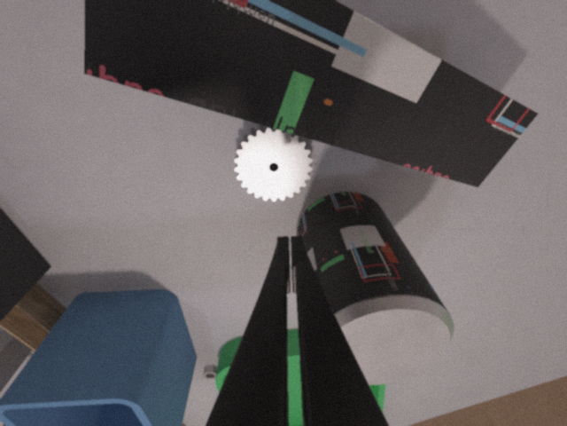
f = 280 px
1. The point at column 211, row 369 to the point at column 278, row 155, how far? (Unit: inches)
11 inches
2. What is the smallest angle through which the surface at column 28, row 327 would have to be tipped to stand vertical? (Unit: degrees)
0°
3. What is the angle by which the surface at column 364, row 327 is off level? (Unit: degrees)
0°
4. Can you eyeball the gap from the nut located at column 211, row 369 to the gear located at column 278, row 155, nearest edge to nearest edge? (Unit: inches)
10 inches
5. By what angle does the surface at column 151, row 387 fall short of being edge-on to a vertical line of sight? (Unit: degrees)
0°
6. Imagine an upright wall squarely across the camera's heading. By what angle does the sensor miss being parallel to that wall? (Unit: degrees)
58°
